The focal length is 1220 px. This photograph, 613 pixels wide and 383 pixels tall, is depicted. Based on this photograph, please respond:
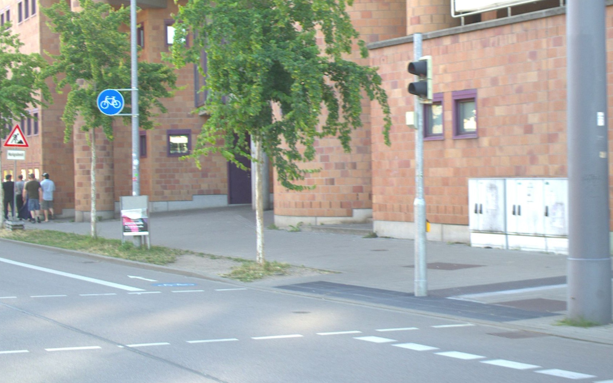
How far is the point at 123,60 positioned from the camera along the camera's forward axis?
2899 centimetres

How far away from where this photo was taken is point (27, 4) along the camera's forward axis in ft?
159

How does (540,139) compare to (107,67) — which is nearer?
(540,139)

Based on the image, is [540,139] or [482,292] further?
[540,139]

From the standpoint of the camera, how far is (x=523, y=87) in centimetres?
2410

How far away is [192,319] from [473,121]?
39.3ft

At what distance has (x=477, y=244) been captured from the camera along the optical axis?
25.5 meters

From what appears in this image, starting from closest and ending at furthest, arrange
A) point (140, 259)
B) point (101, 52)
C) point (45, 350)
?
point (45, 350) → point (140, 259) → point (101, 52)

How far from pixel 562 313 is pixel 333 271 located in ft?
25.0

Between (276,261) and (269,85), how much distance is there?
6271 mm

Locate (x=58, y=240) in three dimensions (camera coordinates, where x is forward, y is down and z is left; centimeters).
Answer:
(3616, 143, 733)

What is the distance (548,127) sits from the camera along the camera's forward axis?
2335 cm

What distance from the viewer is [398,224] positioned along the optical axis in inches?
1109

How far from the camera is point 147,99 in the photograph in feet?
92.5

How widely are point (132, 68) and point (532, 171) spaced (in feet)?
32.5

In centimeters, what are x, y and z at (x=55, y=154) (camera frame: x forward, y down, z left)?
(4486, -136, 921)

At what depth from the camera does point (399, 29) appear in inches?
1224

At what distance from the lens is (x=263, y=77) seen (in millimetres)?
19949

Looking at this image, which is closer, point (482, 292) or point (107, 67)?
point (482, 292)

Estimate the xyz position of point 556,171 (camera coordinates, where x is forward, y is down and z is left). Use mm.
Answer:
(23186, -380, -4756)

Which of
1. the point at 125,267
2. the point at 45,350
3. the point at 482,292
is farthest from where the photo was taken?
the point at 125,267

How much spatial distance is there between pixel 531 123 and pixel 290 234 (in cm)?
1082

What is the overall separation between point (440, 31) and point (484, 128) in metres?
3.25
